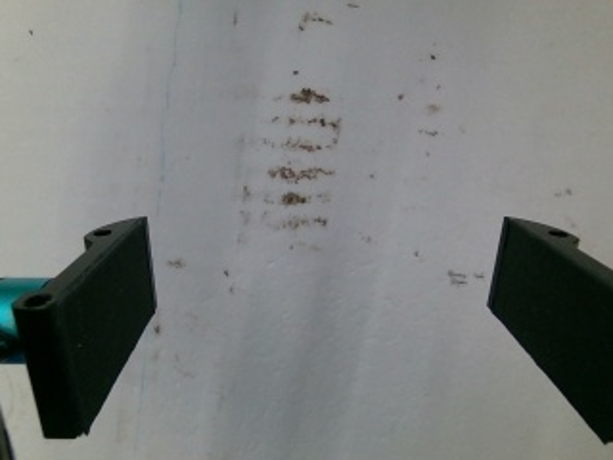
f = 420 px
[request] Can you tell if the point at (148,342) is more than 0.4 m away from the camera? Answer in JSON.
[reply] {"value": false}
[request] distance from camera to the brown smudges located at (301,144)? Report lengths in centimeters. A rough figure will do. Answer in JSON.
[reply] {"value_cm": 18}
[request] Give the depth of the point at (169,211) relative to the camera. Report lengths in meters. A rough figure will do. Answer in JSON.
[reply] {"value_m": 0.18}
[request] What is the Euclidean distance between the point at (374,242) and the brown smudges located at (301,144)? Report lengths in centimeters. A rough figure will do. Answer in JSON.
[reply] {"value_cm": 5}
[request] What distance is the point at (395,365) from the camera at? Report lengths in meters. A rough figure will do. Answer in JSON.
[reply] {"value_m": 0.19}
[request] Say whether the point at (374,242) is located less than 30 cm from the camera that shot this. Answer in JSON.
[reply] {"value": true}
